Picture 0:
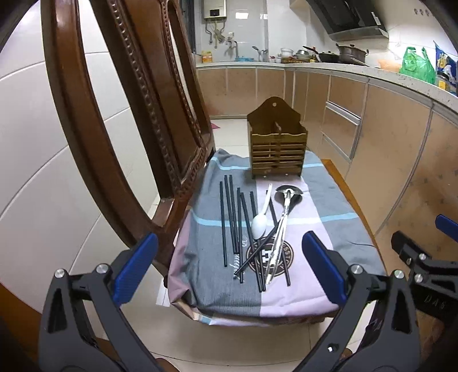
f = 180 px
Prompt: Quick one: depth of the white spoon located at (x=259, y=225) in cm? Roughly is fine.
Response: ~32 centimeters

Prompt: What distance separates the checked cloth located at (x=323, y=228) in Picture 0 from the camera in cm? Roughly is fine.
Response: ~31 centimeters

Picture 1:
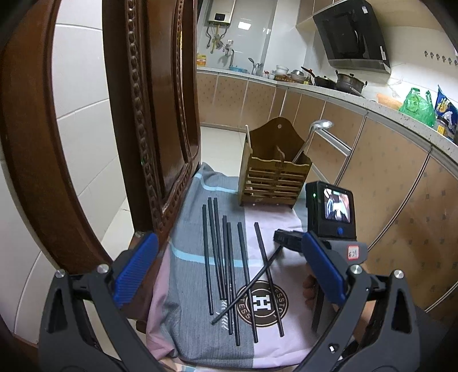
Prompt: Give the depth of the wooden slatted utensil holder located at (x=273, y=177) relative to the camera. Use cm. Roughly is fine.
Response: ~37 centimeters

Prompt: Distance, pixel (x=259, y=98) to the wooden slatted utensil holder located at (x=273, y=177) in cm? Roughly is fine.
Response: ~204 centimeters

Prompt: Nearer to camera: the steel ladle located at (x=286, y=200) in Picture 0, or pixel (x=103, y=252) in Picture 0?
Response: the steel ladle located at (x=286, y=200) in Picture 0

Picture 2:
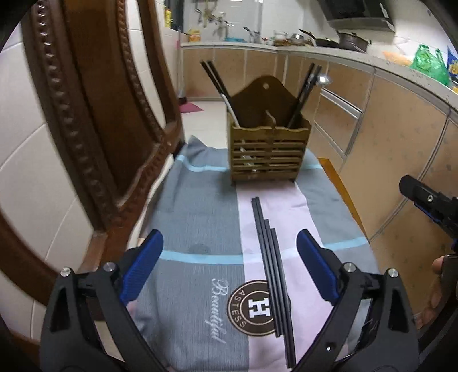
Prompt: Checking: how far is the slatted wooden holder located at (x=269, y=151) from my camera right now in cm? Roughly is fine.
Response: ~30 centimeters

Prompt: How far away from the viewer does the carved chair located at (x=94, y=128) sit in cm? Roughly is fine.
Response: ~14 centimeters

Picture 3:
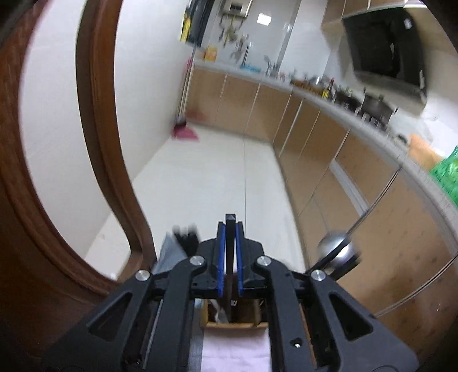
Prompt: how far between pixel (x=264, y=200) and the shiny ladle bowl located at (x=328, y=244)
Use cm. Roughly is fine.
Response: ~108 centimeters

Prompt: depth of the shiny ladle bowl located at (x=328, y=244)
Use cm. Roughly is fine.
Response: ~22 centimeters

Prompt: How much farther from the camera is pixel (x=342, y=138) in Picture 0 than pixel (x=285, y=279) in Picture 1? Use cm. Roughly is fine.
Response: 61 centimeters

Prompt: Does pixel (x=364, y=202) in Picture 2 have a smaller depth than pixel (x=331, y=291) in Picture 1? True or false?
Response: false

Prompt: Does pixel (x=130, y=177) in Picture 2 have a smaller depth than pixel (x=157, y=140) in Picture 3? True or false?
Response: true

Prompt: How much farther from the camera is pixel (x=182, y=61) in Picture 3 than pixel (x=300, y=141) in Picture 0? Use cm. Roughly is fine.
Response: 85 centimeters

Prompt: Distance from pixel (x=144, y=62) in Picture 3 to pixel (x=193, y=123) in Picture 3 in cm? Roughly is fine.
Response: ~135 centimeters

